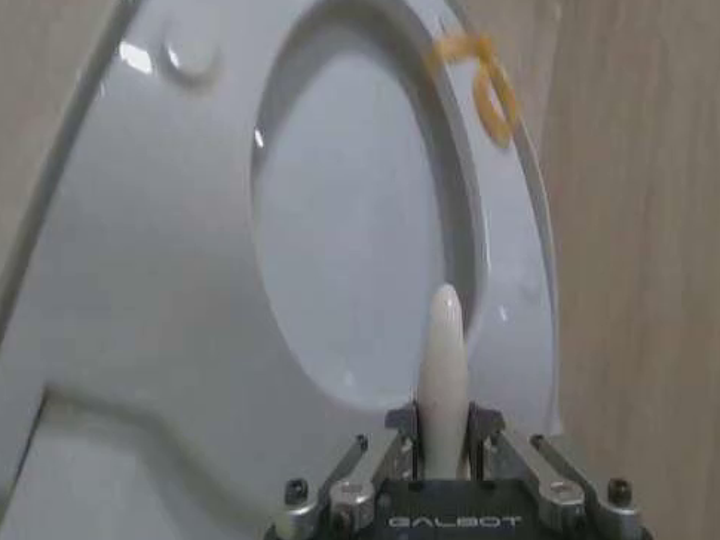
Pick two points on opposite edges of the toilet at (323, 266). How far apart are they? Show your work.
True size ≈ 40.1 cm
Edges: (12, 266), (554, 266)
Apparent size = 554 − 12 = 542 px
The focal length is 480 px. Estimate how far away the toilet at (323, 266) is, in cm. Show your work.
Depth = focal length × true size / apparent size = 480 × 40.1 / 542 = 35.5 cm
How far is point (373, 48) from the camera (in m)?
0.486
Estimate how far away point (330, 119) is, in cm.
44.1
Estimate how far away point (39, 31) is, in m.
0.512
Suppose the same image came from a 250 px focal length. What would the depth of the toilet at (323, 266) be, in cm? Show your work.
Depth = focal length × true size / apparent size = 250 × 40.1 / 542 = 18.5 cm
